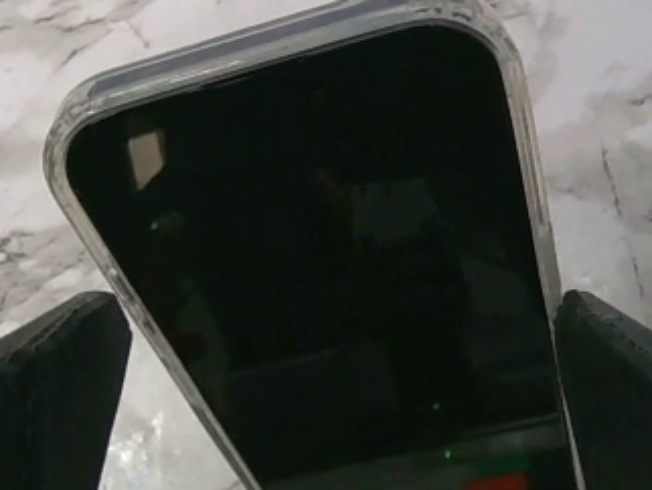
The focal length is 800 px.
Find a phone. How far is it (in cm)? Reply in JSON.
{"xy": [304, 195], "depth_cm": 12.5}
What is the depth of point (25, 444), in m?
0.106
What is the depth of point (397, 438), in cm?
16.5
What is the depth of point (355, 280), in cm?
13.7
